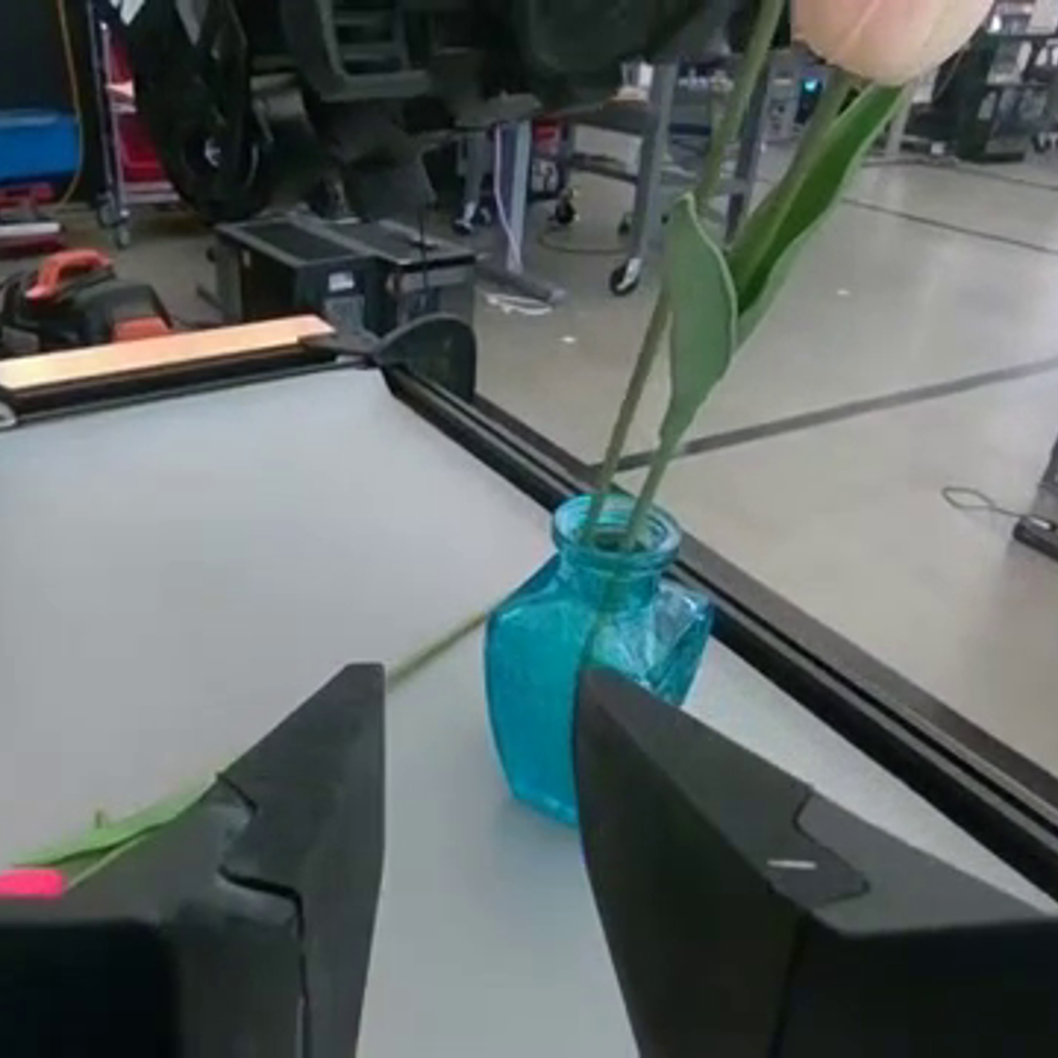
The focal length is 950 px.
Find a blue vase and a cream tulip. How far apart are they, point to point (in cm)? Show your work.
Blue vase: at (598, 577), depth ~ 33.0 cm
Cream tulip: at (871, 42), depth ~ 16.7 cm
Difference in the image plane ~ 10.3 cm
Depth difference = 33.0 - 16.7 = 16.3 cm
Straight-line distance = sqrt(difference in the image plane**2 + depth difference**2) = sqrt(10.3**2 + 16.3**2) = 19.3 cm
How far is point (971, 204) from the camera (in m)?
4.993
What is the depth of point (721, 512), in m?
2.278
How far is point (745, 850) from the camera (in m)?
0.065
